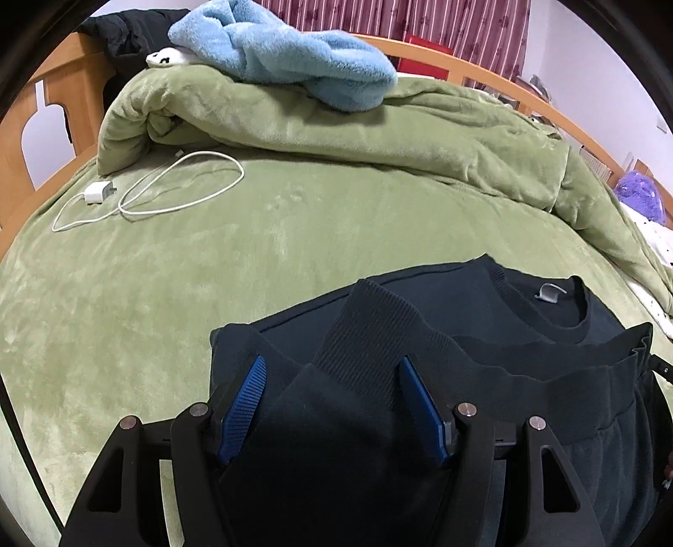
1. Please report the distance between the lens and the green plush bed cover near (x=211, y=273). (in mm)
about 192 mm
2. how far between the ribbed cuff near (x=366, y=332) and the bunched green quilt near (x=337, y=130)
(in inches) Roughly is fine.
about 12 in
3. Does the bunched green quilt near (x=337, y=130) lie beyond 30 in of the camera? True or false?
false
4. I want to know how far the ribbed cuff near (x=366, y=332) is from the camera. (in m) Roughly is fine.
about 0.12 m
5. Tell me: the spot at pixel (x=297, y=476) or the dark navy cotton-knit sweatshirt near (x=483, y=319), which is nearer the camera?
the spot at pixel (x=297, y=476)
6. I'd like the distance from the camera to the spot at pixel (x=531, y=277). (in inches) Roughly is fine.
about 9 in
